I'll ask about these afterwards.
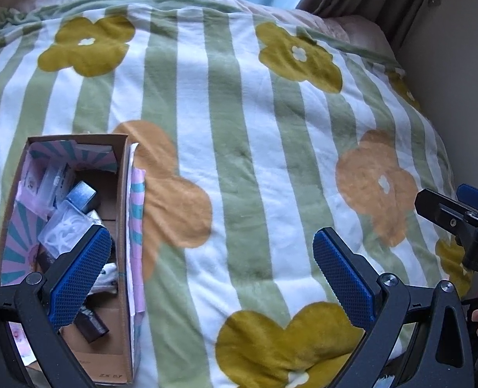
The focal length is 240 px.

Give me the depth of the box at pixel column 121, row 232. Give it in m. 0.264 metres.
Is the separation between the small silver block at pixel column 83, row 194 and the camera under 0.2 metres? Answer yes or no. No.
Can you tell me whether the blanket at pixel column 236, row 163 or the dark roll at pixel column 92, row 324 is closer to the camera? The dark roll.
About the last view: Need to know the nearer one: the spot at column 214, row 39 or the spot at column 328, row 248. The spot at column 328, row 248.
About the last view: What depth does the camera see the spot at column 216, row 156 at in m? 0.449 metres.
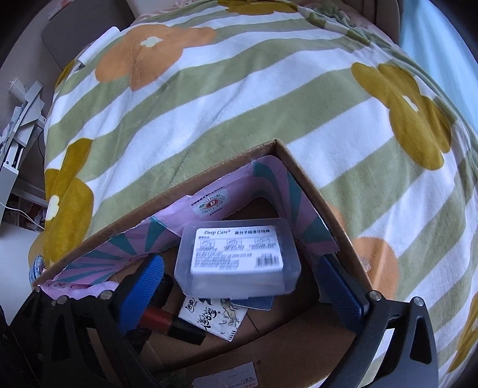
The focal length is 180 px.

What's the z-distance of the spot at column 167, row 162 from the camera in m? 0.207 metres.
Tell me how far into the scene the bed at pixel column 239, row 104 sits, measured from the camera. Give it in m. 0.214 metres.
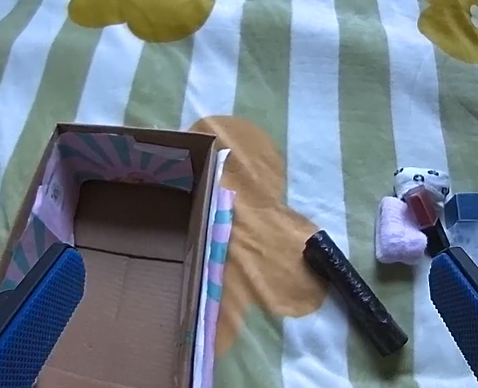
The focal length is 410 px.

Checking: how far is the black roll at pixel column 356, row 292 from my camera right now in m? 0.369 metres.
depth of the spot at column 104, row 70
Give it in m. 0.526 metres.
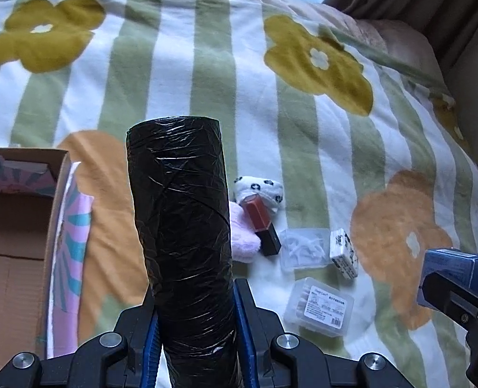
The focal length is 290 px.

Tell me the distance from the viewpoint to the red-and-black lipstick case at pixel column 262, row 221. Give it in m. 0.380 metres.
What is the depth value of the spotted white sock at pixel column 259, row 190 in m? 0.399 metres.
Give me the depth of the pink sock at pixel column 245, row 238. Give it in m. 0.365 metres.
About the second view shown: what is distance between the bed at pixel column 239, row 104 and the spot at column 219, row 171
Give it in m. 0.151 metres.
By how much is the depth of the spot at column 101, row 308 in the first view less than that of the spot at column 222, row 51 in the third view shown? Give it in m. 0.256 metres.
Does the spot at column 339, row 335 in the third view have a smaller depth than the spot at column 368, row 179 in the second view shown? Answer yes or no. No.
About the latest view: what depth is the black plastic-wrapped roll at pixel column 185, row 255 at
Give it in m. 0.086 metres.
